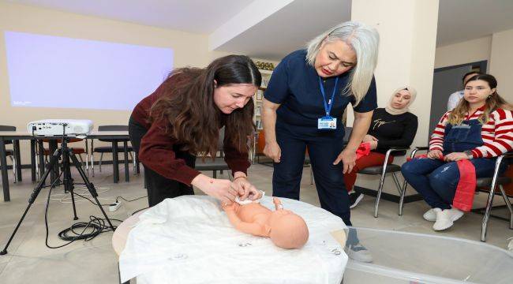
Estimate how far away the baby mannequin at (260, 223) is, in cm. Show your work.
Opposite edges: (223, 205), (307, 240)
True size ≈ 28.7 cm
Apparent size = √((307 - 223)² + (240 - 205)²) = 91 px
Focal length ≈ 290 px
Distance = focal length · true size / apparent size = 290 · 28.7 / 91 = 91.5 cm
